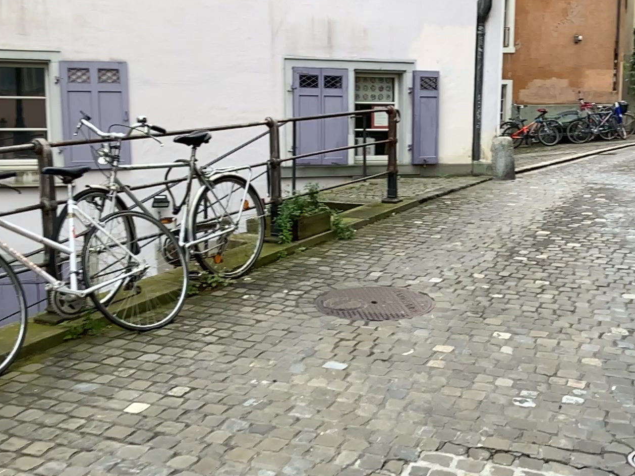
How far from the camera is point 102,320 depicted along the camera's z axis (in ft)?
14.4

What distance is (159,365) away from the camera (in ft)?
12.4

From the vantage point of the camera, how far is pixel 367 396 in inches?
134

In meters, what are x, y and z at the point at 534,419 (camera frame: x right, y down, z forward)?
(0.86, 0.72, 3.18)

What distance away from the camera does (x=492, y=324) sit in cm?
430

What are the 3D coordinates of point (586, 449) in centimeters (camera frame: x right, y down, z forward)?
(99, 77, 292)

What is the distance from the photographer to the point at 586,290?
16.0 feet

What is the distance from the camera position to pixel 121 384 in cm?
356

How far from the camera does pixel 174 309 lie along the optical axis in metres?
4.58

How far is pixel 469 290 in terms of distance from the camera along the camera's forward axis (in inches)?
194

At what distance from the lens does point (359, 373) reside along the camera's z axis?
365 cm
